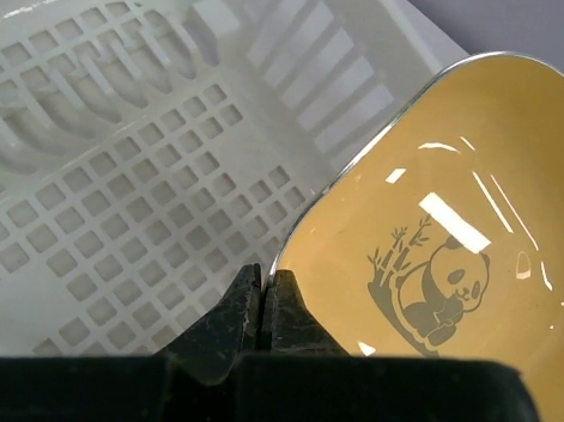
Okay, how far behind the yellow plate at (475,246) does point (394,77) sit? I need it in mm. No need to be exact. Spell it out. Ninety-six millimetres.
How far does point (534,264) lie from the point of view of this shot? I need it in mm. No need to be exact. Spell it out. Two hundred six millimetres.
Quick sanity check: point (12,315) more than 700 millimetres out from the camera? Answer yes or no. No.
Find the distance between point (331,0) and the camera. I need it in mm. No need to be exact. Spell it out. Two hundred ninety-eight millimetres.
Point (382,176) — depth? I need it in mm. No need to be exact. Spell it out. One hundred ninety-four millimetres.
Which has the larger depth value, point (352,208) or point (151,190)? Point (151,190).
